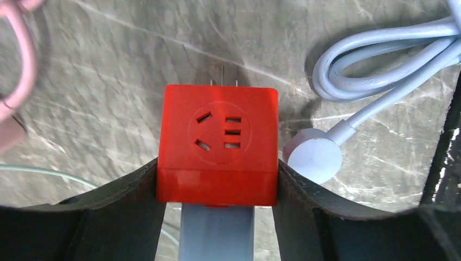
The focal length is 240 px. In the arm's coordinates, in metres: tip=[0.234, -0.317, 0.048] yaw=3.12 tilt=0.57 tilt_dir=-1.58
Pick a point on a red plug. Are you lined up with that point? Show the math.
Red plug: at (217, 144)
Spot straight below the gripper: (220, 159)
Gap right in the image: about 0.001 m
Gap up in the image: about 0.022 m
Image right, in the arm's axes = (cos(yaw), sin(yaw)) = (cos(3.12), sin(3.12)) = (-1.000, 0.022)
Image up, in the arm's axes = (-sin(yaw), cos(yaw)) = (-0.022, -1.000)
Move = gap right * image right + gap up * image up = 0.001 * (-1.000, 0.022) + 0.022 * (-0.022, -1.000) = (-0.001, -0.022) m
Target = tip + move = (0.234, -0.317) + (-0.001, -0.022) = (0.233, -0.339) m
Length of the move = sqrt((-0.001)^2 + (-0.022)^2) = 0.022 m
Lined up (within 0.02 m)? 0.022 >= 0.02, so no
